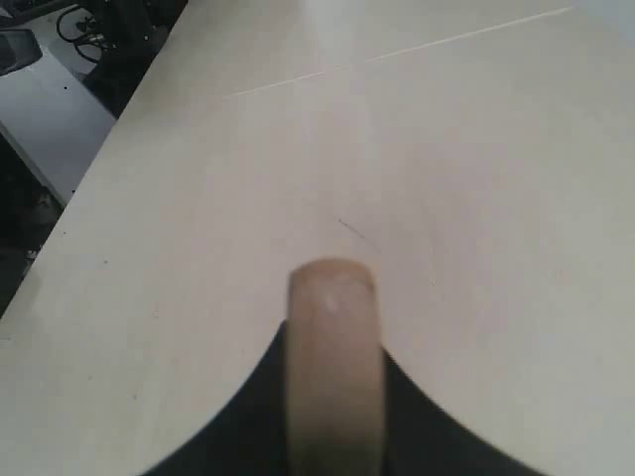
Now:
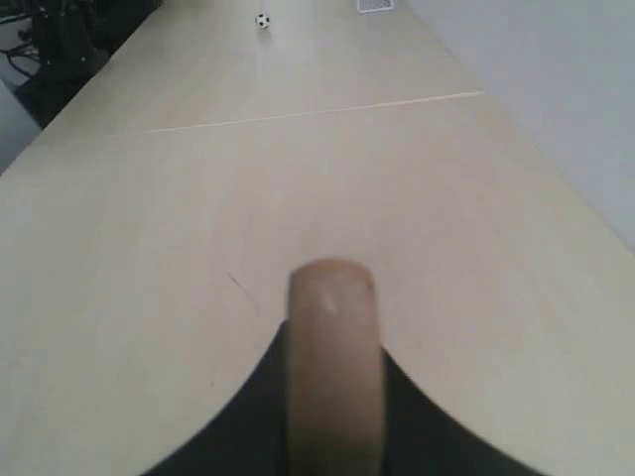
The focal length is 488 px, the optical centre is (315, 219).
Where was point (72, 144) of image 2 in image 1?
[156, 119]
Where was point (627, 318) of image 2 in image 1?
out of view
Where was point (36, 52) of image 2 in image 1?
[100, 37]
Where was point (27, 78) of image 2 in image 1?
[94, 65]
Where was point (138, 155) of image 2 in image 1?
[221, 120]
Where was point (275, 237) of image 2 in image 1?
[378, 180]
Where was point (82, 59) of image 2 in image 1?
[145, 37]
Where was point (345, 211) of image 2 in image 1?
[447, 147]
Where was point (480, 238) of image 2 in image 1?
[604, 155]
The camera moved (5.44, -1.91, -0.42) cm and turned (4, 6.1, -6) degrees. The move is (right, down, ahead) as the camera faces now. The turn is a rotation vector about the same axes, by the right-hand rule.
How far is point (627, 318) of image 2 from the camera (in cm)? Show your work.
In image 1: out of view, so can't triangulate
Estimated depth ≈ 38.1 cm
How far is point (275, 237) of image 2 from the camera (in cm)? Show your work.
In image 1: (378, 180)
Lens distortion: small
Without the rotation = (378, 180) rotated by (-4, -6.1, 6) degrees = (328, 218)
Disparity in x = 328 − 275 = 53 px
Pixels from centre = 328 − 315 = 13 px
Depth = (focal length × move right − pixels from centre × move ahead) ÷ disparity = (488 × 5.44 − 13 × (-0.42)) ÷ 53 = (2654.72 − (-5.46)) ÷ 53 = 2660.18 ÷ 53 = 50.2 cm
